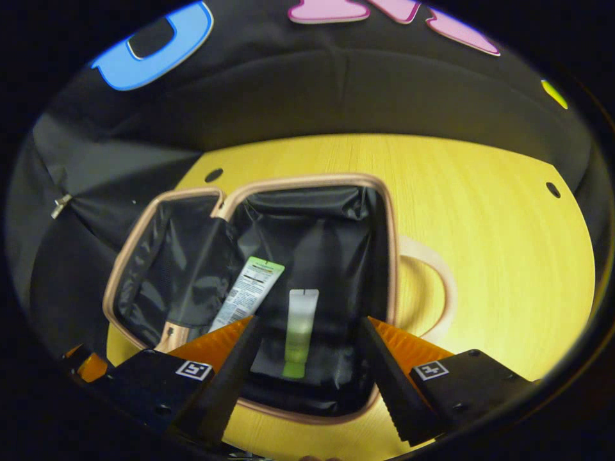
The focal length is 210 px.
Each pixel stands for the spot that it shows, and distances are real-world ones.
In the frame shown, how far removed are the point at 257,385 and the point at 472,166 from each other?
55.6 cm

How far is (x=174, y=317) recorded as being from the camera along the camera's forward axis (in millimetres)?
181

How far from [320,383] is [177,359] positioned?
0.179 metres

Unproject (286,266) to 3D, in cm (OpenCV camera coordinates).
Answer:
(-2.9, 5.4, 27.3)

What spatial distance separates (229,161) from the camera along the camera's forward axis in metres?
0.503

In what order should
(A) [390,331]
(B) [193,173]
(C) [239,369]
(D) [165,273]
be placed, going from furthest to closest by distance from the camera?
(B) [193,173] → (D) [165,273] → (A) [390,331] → (C) [239,369]

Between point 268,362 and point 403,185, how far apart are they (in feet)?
1.192

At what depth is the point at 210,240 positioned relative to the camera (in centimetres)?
24.5

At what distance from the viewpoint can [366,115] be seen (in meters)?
0.334

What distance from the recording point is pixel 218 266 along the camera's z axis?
9.83 inches

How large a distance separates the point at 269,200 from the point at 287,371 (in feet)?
0.870

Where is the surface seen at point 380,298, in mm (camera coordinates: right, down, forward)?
(70, 74, 178)

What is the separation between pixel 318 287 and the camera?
245 millimetres

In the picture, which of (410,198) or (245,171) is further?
(245,171)

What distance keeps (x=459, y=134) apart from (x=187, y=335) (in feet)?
2.032

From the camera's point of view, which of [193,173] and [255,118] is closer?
[255,118]

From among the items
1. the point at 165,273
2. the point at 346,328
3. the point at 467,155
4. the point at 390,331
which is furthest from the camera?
the point at 467,155

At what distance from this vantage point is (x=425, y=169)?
32.9cm

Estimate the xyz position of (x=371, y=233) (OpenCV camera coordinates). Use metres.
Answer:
(0.084, 0.004, 0.261)

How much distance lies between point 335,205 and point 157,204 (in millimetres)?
375

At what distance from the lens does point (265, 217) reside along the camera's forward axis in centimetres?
33.2

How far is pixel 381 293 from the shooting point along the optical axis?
18.1 centimetres

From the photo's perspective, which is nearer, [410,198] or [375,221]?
[375,221]
